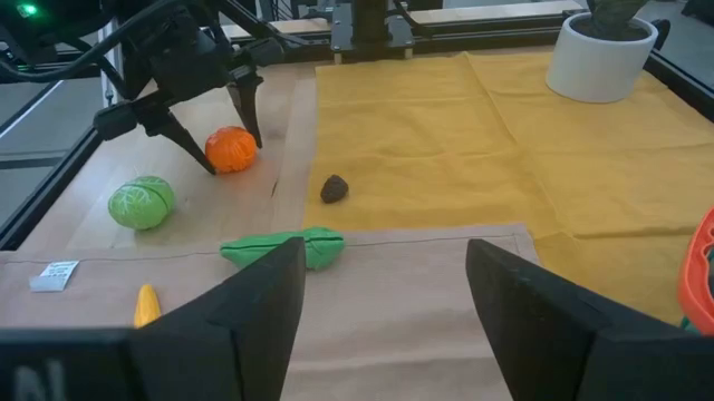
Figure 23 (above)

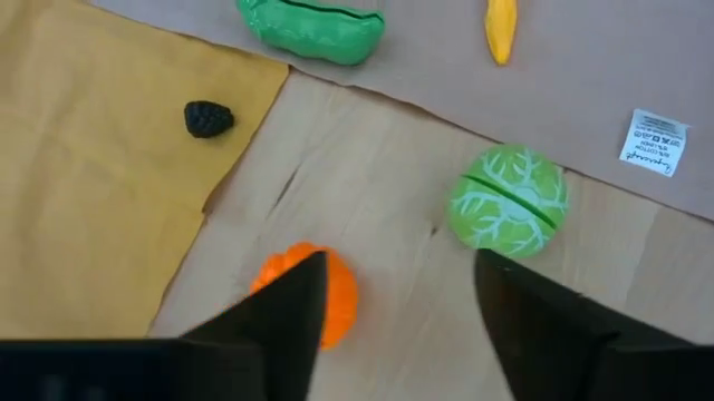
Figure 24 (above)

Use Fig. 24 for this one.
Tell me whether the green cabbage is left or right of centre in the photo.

right

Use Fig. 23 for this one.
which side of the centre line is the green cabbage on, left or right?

left

